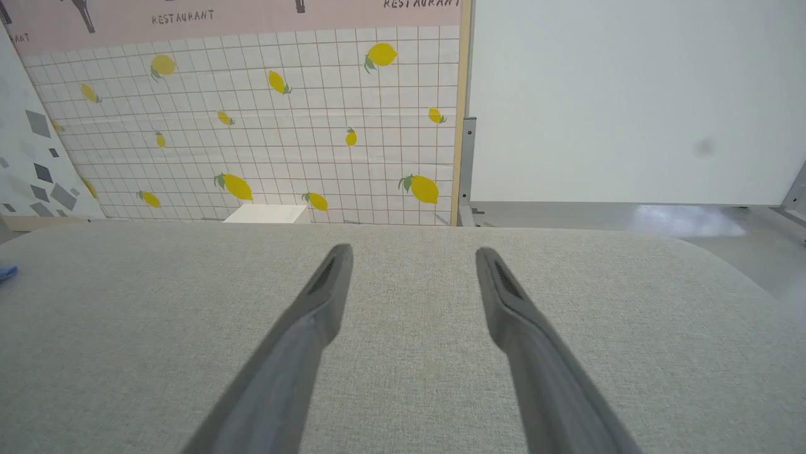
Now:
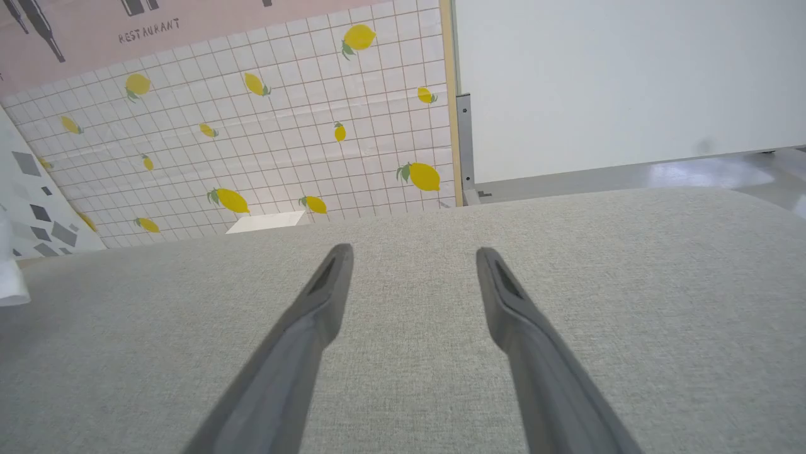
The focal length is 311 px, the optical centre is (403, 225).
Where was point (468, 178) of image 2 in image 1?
[465, 195]
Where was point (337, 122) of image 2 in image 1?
[350, 128]
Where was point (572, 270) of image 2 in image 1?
[543, 296]
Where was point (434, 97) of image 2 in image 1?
[444, 118]
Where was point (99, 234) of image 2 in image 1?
[99, 202]
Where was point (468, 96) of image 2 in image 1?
[475, 119]
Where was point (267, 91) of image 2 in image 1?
[288, 90]
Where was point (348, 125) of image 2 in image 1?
[360, 132]
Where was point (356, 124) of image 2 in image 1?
[367, 132]
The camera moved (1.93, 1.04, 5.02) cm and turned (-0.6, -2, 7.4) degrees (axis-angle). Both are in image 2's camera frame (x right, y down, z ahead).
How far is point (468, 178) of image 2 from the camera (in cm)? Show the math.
Same point in image 1: (465, 195)
Lens distortion: small
Corrected for the turn = (465, 195) rotated by (0.6, 2, -7.4) degrees = (472, 183)
Parallax in y = 183 − 178 = 5 px, too small to triangulate
Depth by eye ≈ 101.4 cm
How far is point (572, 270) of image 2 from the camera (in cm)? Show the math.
Same point in image 1: (543, 296)
Lens distortion: small
Corrected for the turn = (543, 296) rotated by (0.6, 2, -7.4) degrees = (564, 274)
Parallax in x = 564 − 572 = -8 px, too small to triangulate
Depth by eye ≈ 24.4 cm
